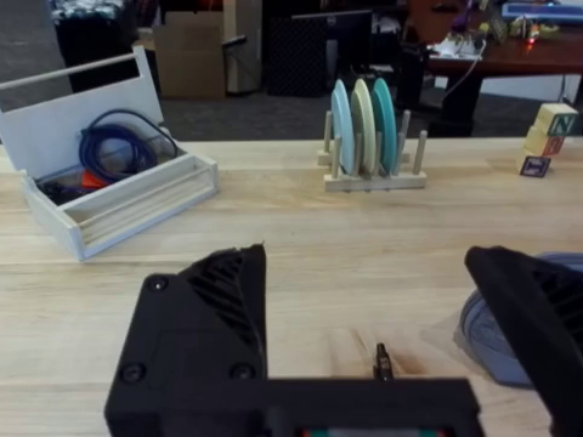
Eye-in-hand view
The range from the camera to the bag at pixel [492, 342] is 33.6 cm.
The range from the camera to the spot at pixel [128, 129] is 51.6 cm.
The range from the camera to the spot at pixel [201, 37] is 294.8 cm.
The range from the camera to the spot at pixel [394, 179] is 55.0 cm.
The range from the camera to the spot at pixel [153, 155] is 53.5 cm.
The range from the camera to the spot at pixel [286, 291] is 40.7 cm.
